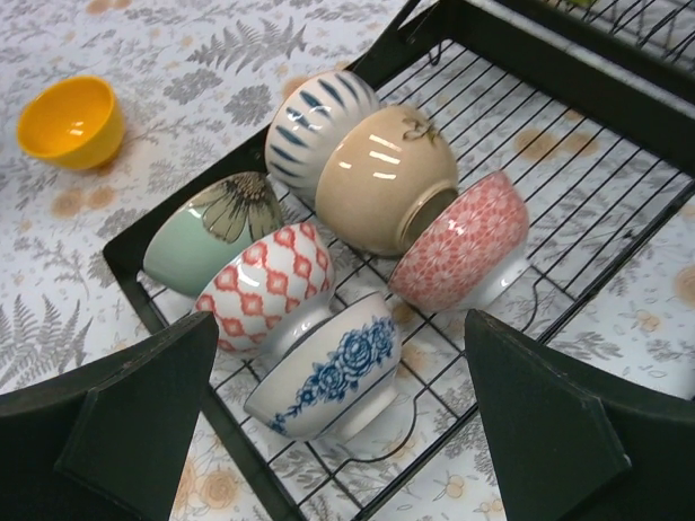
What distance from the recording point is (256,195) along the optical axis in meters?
0.321

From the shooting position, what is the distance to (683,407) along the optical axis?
0.071 m

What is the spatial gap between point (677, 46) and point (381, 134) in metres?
0.345

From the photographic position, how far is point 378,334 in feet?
0.858

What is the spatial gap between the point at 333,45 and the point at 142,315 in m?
0.377

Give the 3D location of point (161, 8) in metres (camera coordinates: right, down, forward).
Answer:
(-0.261, -0.354, 0.616)

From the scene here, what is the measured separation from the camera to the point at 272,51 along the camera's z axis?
53.9 cm

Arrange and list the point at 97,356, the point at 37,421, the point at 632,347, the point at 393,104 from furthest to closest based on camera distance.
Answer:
the point at 393,104, the point at 97,356, the point at 632,347, the point at 37,421

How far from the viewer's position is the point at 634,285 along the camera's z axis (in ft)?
1.150

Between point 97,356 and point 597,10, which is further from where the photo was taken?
point 597,10

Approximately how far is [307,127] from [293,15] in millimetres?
320

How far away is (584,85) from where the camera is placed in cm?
38.0

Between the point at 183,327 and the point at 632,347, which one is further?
the point at 632,347

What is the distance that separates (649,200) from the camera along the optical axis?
376 millimetres

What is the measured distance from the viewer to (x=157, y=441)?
4.00 inches

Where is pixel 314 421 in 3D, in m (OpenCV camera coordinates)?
(-0.019, 0.091, 0.250)

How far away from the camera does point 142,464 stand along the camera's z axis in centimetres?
9.4

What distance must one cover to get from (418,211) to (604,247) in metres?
0.177

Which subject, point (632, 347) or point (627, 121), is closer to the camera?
point (632, 347)

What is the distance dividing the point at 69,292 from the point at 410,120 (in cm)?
36.7

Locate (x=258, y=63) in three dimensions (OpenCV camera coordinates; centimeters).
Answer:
(-10.7, -23.7, 53.3)

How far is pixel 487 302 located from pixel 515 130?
21.9cm

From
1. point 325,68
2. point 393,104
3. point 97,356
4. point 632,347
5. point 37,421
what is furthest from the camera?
point 325,68
